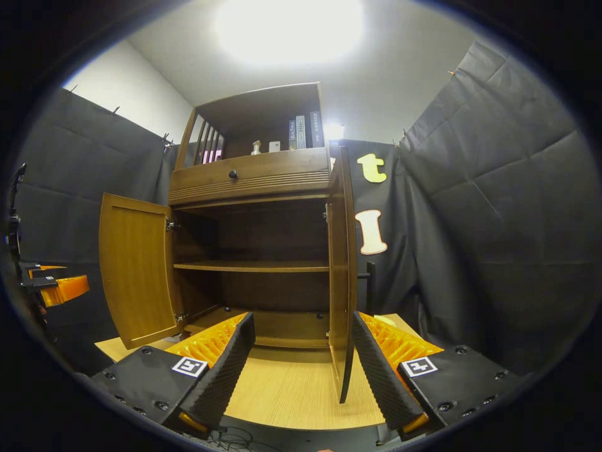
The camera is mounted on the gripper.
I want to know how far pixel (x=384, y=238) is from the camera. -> 119.1 cm or so.
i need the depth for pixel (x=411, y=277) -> I'd say 105.9 cm.
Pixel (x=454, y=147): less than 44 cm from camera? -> No.
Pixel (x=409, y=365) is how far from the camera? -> Looks like 5.7 cm.
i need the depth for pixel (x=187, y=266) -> 60.3 cm from the camera.
